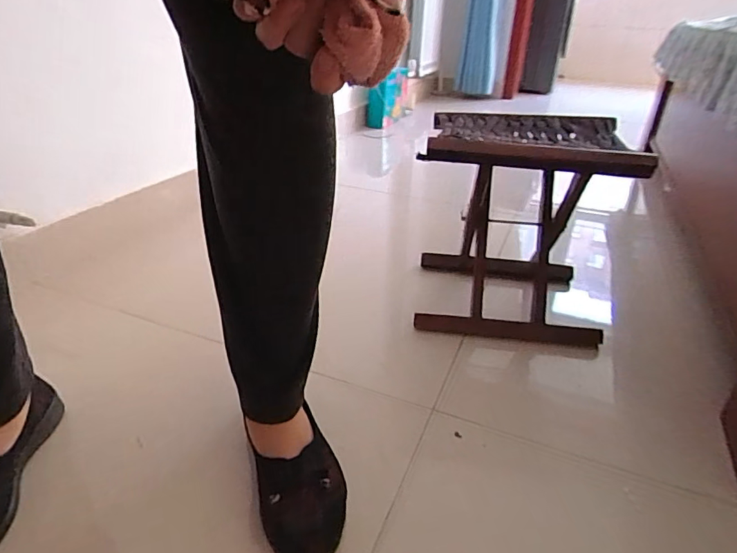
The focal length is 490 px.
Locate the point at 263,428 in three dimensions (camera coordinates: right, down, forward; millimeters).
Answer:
(-118, 171, 546)

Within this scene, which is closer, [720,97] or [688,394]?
[720,97]

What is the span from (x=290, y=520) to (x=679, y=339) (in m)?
0.80

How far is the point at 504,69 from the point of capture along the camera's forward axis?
2317 millimetres

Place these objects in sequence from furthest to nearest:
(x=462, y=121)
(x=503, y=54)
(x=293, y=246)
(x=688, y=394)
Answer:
(x=503, y=54) → (x=688, y=394) → (x=462, y=121) → (x=293, y=246)

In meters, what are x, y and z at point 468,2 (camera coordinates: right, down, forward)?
(0.438, -1.203, 2.130)

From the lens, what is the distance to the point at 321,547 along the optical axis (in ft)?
1.54

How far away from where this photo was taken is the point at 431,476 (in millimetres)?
905

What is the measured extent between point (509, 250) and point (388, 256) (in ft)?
5.41

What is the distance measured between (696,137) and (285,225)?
0.82 meters

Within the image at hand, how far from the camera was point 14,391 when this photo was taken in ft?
1.71

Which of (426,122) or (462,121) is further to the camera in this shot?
(426,122)

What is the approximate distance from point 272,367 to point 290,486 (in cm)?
12.2

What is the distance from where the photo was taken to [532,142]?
737 millimetres

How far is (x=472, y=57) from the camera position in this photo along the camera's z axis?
2.28 meters

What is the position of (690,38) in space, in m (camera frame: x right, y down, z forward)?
(0.768, -0.568, 1.158)

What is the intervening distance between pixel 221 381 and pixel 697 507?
74.2 centimetres

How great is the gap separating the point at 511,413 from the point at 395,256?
5.696ft

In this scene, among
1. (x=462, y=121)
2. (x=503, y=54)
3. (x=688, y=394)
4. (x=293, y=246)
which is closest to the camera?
(x=293, y=246)

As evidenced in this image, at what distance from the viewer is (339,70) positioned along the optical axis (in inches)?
11.61

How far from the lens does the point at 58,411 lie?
2.040 ft

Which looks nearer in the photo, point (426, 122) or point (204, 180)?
point (204, 180)

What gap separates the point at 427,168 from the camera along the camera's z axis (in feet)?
8.35
